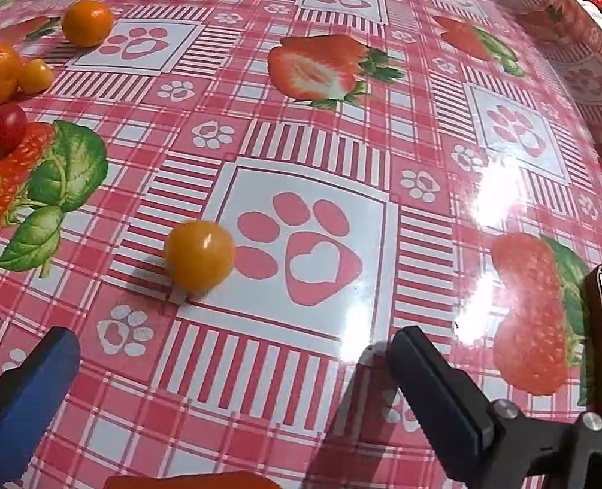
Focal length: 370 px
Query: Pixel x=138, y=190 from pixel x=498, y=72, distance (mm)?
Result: 275mm.
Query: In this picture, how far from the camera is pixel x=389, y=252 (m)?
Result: 0.139m.
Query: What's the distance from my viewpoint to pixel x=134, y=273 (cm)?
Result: 11.9cm.
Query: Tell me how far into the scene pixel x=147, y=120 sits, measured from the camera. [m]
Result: 0.158m.
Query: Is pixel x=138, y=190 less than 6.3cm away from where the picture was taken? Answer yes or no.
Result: No.
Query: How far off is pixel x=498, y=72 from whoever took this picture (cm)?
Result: 24.1cm.
